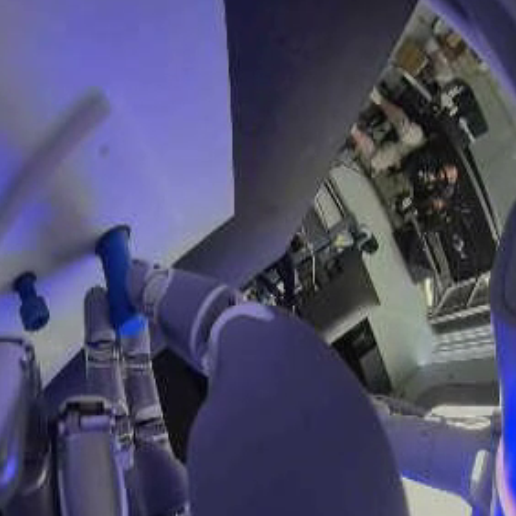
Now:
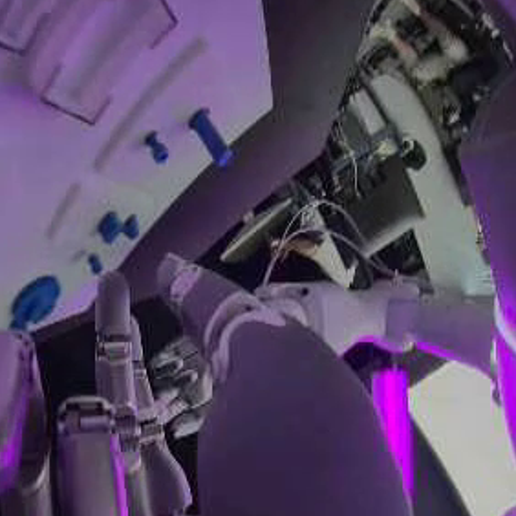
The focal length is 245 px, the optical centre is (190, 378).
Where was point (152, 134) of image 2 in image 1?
[26, 274]
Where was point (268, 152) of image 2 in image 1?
[224, 262]
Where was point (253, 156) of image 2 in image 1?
[206, 269]
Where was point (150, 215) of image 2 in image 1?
[65, 351]
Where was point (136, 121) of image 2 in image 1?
out of view
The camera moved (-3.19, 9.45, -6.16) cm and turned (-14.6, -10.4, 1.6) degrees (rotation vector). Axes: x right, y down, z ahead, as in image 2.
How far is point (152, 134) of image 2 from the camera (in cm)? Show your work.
In image 1: (26, 274)
Lens distortion: too large to triangulate
Depth by eye ~ 15.8 cm
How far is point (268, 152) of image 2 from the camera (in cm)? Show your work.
In image 1: (224, 262)
Lens distortion: too large to triangulate
Depth by eye ~ 34.3 cm
